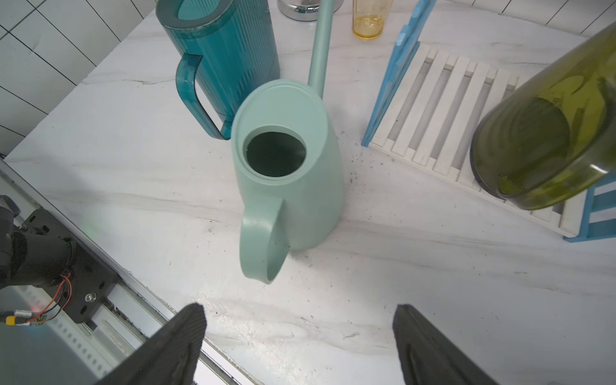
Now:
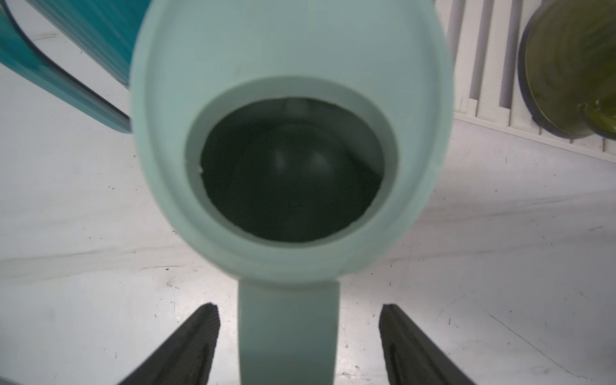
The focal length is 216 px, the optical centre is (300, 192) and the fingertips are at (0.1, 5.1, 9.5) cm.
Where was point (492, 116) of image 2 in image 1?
[444, 172]
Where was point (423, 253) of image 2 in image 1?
[377, 254]
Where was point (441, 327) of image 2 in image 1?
[378, 308]
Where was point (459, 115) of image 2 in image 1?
[420, 167]
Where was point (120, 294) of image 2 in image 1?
[181, 229]
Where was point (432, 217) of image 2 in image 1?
[388, 232]
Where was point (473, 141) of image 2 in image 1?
[431, 188]
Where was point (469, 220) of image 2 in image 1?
[417, 241]
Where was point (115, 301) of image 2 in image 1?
[177, 232]
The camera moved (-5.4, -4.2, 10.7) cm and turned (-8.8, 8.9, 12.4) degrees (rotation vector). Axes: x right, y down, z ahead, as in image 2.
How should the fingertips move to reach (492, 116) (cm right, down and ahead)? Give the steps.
Match in image 1: (444, 172)
Lens distortion: small
Corrected for the turn = (444, 172) rotated by (8.8, -8.9, -12.4) degrees = (393, 115)
Shift in x = 393 - 492 = -99 px
Pixels from centre = 393 - 300 = 93 px
Depth = (focal length · move right - pixels from centre · move ahead) / shift = (216 · (-5.4) - 93 · 10.7) / (-99) = (-1166.4 - 995.1) / (-99) = -2161.5 / (-99) = 21.8 cm
Right of the camera ≈ 19.4 cm
Down from the camera ≈ -7.2 cm
From the fingertips = (right, down, depth) - fingertips = (19.4, -7.2, 21.8) - (0.1, 5.1, 9.5) = (19.3, -12.3, 12.3) cm
If I closed now, would that point be between the fingertips? no
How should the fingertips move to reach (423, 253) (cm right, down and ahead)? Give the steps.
Match in image 1: (377, 254)
Lens distortion: small
Corrected for the turn = (377, 254) rotated by (8.8, -8.9, -12.4) degrees = (347, 205)
Shift in x = 347 - 423 = -76 px
Pixels from centre = 347 - 300 = 47 px
Depth = (focal length · move right - pixels from centre · move ahead) / shift = (216 · (-5.4) - 47 · 10.7) / (-76) = (-1166.4 - 502.9) / (-76) = -1669.3 / (-76) = 22.0 cm
Right of the camera ≈ 12.6 cm
Down from the camera ≈ 5.8 cm
From the fingertips = (right, down, depth) - fingertips = (12.6, 5.8, 22.0) - (0.1, 5.1, 9.5) = (12.5, 0.7, 12.5) cm
If I closed now, would that point be between the fingertips? no
